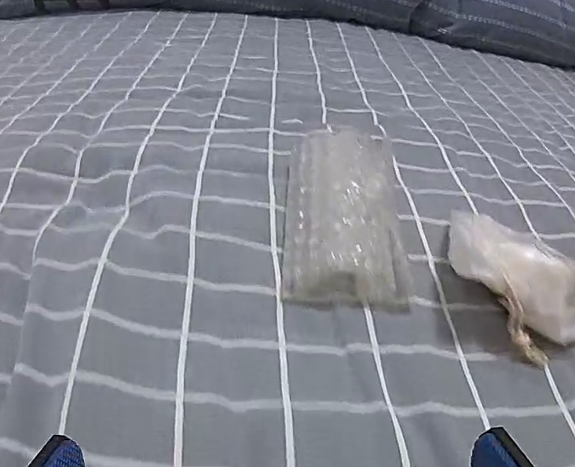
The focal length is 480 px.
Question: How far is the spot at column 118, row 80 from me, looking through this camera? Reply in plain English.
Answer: About 499 millimetres from the camera.

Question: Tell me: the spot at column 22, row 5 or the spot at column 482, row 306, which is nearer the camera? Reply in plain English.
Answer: Pretty sure it's the spot at column 482, row 306.

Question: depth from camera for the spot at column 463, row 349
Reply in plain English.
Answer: I'd say 242 millimetres.

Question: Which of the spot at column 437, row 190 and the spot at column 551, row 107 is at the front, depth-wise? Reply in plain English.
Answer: That's the spot at column 437, row 190.

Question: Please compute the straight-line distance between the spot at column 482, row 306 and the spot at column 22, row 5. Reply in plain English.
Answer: approx 916 millimetres

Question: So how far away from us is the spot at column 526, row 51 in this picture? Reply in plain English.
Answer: I'd say 785 millimetres.

